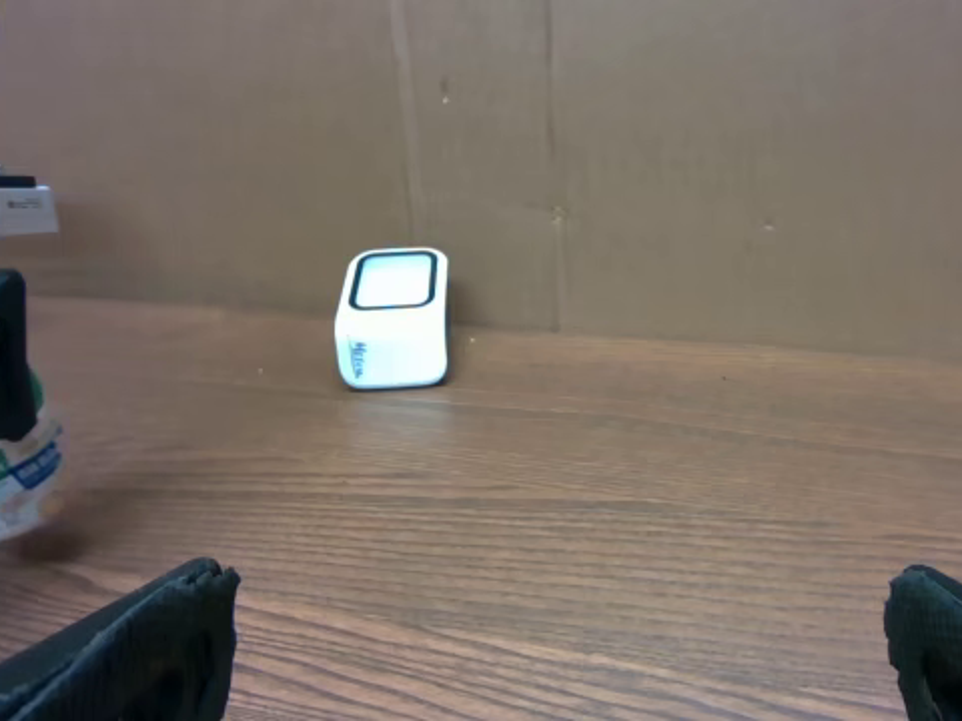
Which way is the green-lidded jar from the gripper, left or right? Left
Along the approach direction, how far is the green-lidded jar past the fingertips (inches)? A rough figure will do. About 7 inches
